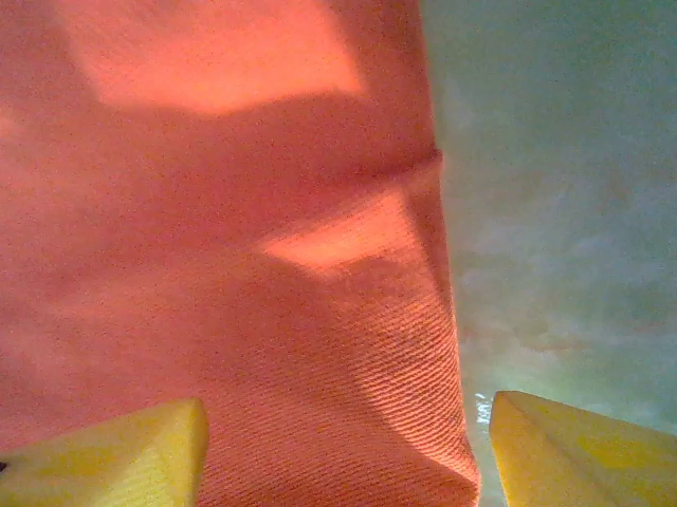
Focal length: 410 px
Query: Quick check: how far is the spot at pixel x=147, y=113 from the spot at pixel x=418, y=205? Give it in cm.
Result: 7.7 centimeters
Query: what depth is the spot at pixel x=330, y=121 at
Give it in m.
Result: 0.104 meters
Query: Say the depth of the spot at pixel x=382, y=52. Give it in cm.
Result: 9.8 centimeters
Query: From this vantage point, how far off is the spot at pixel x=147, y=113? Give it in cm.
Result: 11.1 centimeters
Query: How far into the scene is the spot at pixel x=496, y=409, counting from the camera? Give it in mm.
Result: 91 millimeters
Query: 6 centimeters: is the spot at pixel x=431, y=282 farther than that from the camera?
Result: yes
